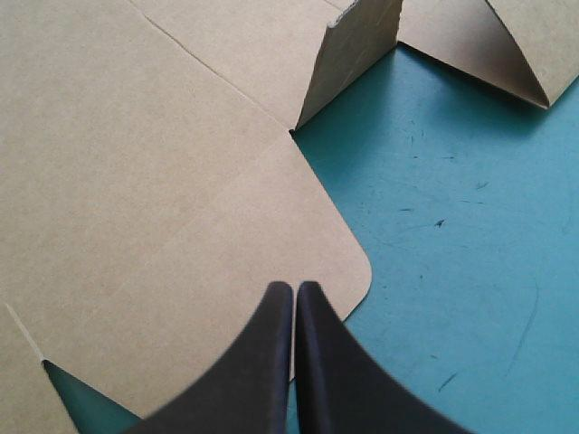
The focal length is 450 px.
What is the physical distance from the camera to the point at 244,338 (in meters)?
0.088

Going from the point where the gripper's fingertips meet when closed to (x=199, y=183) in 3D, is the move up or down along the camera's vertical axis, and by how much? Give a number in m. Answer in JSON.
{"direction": "up", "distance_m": 0.039}

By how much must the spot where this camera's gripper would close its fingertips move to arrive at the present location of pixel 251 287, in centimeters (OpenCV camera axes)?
(-2.1, 1.7, 11.4)

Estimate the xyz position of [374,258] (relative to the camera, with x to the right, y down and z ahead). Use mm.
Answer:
(46, 33, 239)

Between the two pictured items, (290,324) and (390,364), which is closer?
(290,324)

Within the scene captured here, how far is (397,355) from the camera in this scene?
21.8 centimetres

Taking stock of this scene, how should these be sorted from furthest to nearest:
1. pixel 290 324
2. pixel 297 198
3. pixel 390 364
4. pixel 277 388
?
pixel 297 198 > pixel 390 364 > pixel 290 324 > pixel 277 388

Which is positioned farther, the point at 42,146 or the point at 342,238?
the point at 42,146

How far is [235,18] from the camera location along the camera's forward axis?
322mm

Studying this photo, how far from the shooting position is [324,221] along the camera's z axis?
249 millimetres

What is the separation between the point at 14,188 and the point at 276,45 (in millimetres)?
191

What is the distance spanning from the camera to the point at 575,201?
0.794ft

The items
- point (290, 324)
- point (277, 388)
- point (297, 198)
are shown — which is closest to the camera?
point (277, 388)

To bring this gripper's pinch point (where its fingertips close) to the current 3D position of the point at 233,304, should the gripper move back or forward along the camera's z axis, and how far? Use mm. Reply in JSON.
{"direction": "forward", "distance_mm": 111}

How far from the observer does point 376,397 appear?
0.069 meters

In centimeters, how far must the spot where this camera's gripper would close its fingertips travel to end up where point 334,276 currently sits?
11.6

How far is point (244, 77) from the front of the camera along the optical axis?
0.298 metres

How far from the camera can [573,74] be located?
25.9cm

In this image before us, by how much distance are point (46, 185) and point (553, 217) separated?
292mm

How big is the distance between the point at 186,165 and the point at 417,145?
139 mm

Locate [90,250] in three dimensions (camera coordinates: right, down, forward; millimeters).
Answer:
(-112, 31, 255)

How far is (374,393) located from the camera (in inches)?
2.77

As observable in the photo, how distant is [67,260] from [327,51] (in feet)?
0.599

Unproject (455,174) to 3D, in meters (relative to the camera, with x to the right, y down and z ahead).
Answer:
(0.095, -0.012, 0.256)

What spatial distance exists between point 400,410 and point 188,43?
299 millimetres

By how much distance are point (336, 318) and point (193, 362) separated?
14.9 cm

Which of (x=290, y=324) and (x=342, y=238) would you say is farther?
(x=342, y=238)
